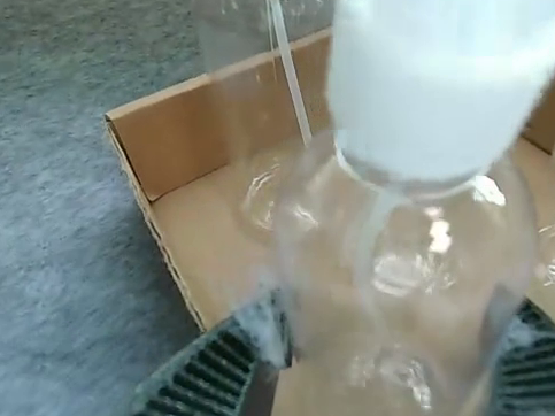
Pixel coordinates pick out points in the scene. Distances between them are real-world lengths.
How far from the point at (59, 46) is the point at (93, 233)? 0.166 metres
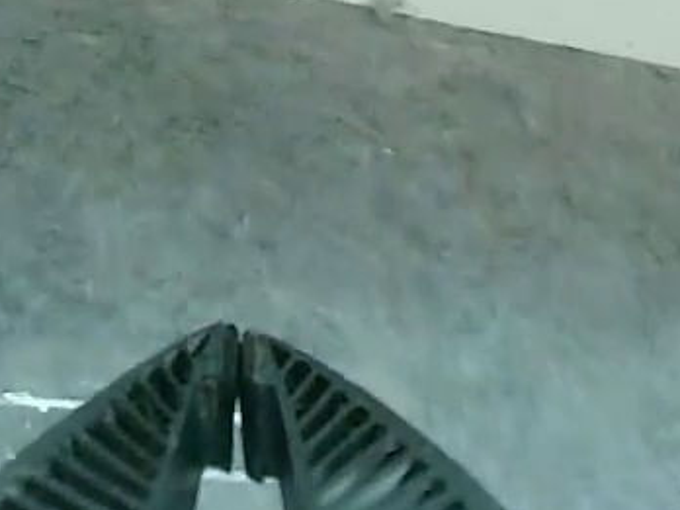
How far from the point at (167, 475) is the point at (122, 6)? 0.224 metres
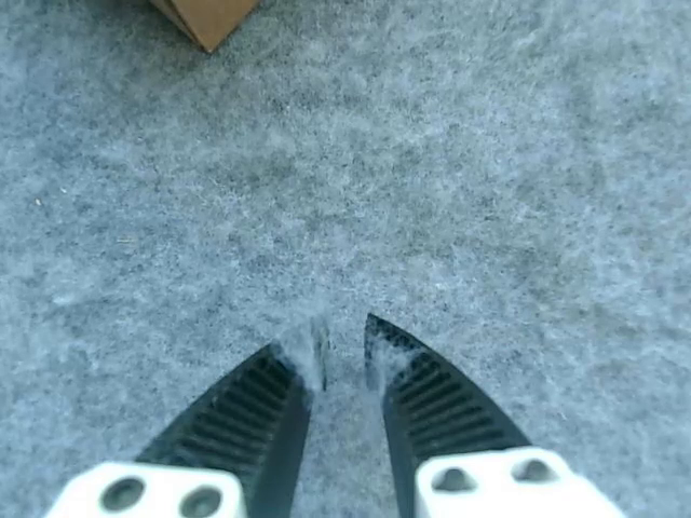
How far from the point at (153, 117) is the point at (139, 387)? 0.079 metres
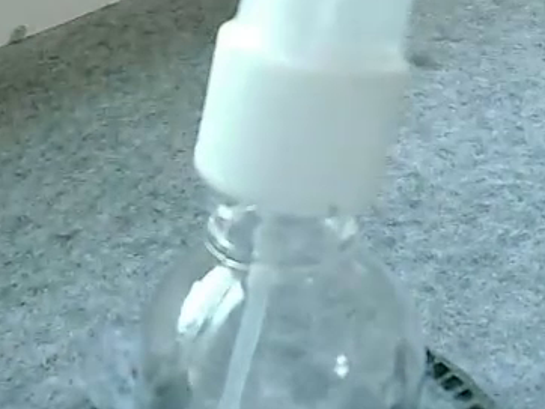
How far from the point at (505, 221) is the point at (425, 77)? 0.125 metres
